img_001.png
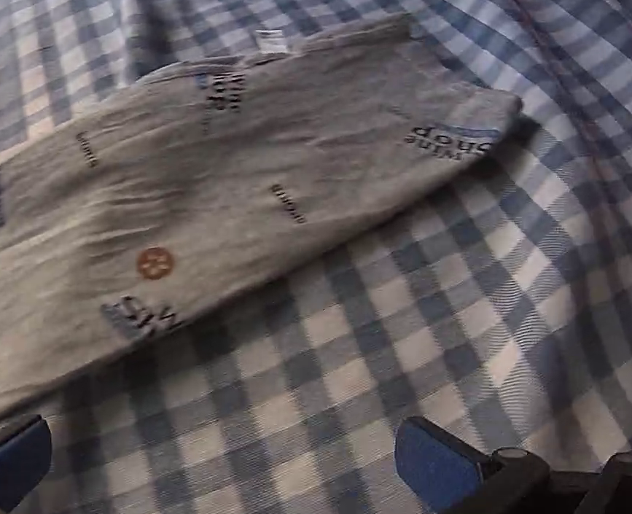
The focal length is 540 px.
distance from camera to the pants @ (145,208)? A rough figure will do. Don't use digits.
twenty-three centimetres
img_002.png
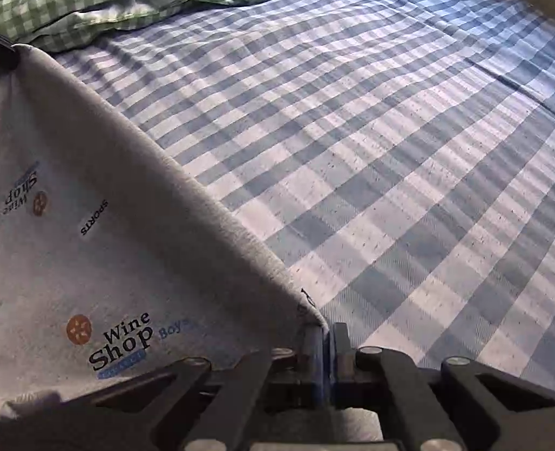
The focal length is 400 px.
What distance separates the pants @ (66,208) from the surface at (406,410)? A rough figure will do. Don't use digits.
twenty-one centimetres
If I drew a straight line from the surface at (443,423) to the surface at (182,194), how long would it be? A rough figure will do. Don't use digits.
thirteen centimetres
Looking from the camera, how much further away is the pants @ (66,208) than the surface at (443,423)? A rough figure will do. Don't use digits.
fifteen centimetres
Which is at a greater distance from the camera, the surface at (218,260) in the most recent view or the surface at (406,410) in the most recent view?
the surface at (218,260) in the most recent view
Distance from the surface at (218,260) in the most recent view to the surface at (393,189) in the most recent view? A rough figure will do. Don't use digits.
eighteen centimetres
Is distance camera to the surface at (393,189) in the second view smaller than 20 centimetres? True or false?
false
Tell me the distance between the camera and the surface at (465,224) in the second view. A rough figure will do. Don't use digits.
twenty-seven centimetres
